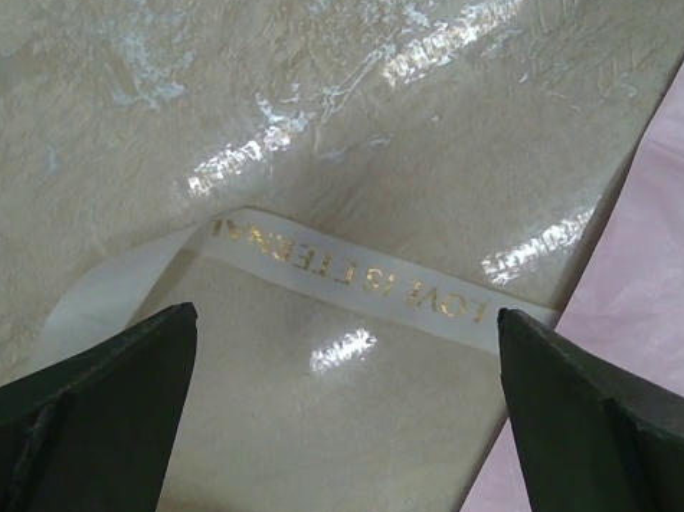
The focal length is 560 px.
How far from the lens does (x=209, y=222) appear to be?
22.0 centimetres

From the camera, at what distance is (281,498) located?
247 mm

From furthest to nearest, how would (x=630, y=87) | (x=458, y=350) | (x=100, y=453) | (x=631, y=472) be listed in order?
(x=458, y=350) → (x=630, y=87) → (x=100, y=453) → (x=631, y=472)

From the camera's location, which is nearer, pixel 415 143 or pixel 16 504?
pixel 16 504

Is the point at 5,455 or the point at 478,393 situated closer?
the point at 5,455

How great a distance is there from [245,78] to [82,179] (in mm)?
75

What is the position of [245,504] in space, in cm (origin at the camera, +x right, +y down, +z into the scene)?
(-4.1, 10.7, 24.9)

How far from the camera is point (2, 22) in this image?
0.208 m

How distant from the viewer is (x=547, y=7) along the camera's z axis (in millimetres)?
194

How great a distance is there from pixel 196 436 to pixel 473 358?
12.0 centimetres

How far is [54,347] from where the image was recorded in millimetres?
210

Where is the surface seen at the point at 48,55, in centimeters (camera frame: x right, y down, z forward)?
(-10.9, -7.5, 21.0)

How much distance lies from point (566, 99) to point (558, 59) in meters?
0.015

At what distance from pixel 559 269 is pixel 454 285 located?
0.042 m

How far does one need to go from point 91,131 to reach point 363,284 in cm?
11.9

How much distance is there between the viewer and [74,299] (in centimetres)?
20.4

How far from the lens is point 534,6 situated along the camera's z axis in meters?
0.195

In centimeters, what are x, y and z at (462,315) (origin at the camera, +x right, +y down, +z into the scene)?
(4.8, 2.4, 22.3)

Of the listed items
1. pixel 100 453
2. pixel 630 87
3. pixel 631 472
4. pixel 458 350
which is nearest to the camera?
pixel 631 472

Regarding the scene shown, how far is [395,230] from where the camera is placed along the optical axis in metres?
0.217

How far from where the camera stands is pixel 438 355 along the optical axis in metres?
0.228

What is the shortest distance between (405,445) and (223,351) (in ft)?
0.279

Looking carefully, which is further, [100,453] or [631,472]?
[100,453]
